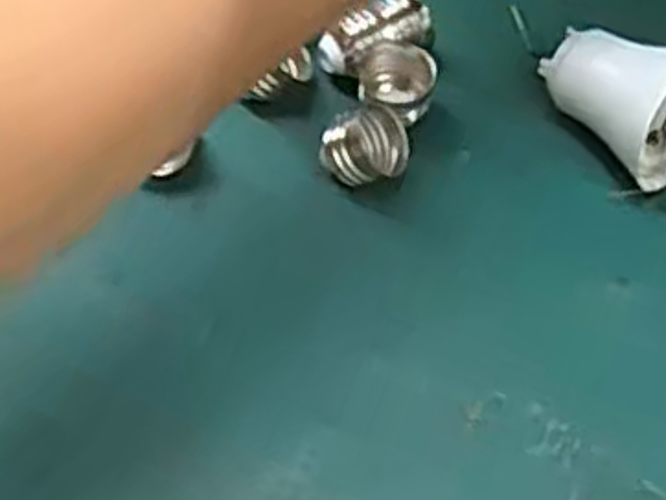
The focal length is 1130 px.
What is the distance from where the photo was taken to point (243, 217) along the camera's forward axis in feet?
1.279

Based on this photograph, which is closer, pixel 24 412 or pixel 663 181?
pixel 24 412

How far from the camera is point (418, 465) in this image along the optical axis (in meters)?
0.350

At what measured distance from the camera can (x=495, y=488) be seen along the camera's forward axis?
34.5 cm

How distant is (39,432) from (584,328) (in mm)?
176

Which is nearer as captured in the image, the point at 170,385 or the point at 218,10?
the point at 218,10

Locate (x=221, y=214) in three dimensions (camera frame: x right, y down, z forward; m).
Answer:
(-0.038, -0.012, 0.389)

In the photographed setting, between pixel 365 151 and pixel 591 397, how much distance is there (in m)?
0.112

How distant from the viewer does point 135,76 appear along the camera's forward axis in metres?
0.259

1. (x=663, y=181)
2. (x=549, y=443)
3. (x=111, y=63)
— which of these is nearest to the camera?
(x=111, y=63)

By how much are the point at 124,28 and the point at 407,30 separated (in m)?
0.178

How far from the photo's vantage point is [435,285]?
0.384 meters

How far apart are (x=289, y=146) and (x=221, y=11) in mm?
141

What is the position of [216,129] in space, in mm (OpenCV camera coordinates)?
(-42, -44, 408)

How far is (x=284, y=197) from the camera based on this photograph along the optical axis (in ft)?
1.300

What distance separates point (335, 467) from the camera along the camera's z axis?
0.350m

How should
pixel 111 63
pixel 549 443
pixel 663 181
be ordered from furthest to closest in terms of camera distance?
pixel 663 181, pixel 549 443, pixel 111 63

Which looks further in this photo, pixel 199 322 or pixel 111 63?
pixel 199 322

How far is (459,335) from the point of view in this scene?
37.4 centimetres

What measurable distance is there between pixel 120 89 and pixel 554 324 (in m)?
0.179

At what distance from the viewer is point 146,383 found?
359mm

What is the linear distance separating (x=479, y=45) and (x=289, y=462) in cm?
17.4

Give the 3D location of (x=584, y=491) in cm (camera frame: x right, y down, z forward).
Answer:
(7.7, 7.4, 34.4)
